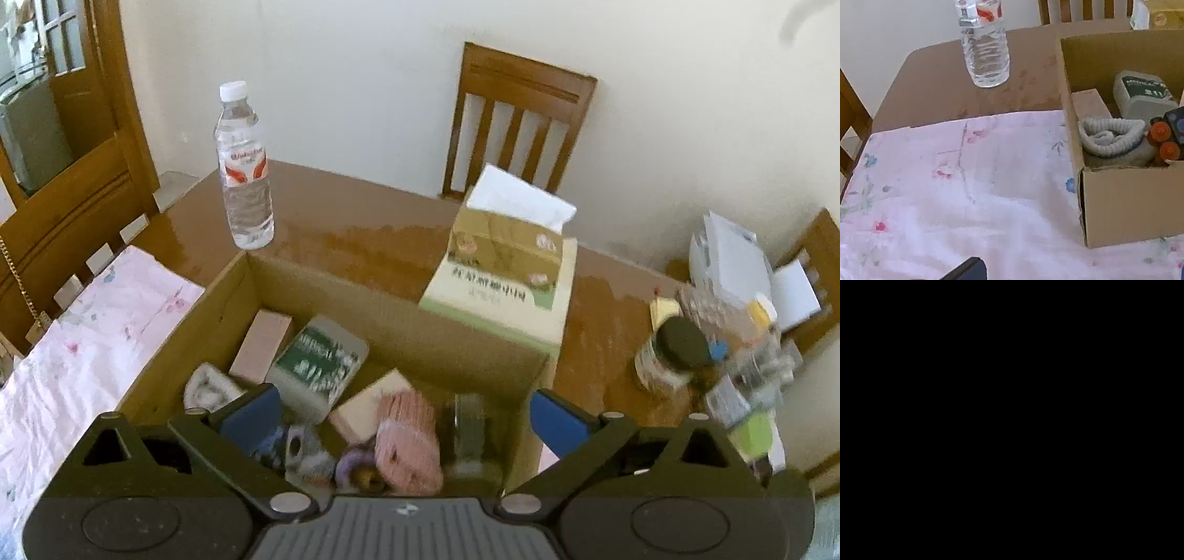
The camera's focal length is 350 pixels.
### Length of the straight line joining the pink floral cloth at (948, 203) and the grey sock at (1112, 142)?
18.3 cm

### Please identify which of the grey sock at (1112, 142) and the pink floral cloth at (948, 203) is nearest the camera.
the grey sock

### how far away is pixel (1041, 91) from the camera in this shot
51.0 cm

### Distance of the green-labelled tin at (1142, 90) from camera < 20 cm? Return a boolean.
false

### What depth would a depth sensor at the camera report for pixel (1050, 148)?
40.3 cm

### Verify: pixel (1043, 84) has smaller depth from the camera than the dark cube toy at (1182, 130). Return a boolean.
false

